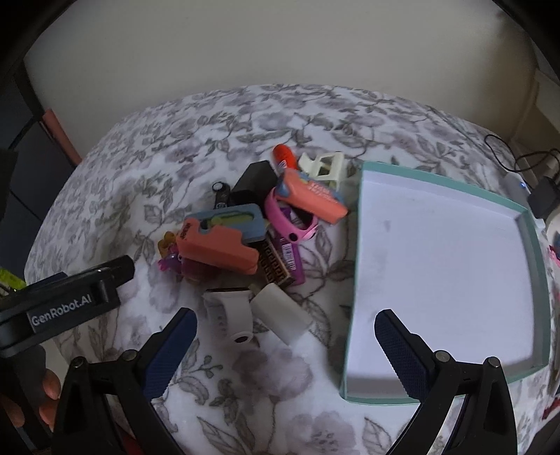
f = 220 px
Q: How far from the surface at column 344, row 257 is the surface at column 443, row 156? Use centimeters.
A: approx 25.4 centimeters
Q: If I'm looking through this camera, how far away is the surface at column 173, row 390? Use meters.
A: Estimated at 0.154 meters.
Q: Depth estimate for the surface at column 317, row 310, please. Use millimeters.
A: The surface at column 317, row 310 sits about 180 millimeters away.
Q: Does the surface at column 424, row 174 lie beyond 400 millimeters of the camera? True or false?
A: false
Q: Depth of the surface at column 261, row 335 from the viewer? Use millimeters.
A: 175 millimeters from the camera.
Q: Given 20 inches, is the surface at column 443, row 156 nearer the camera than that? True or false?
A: true
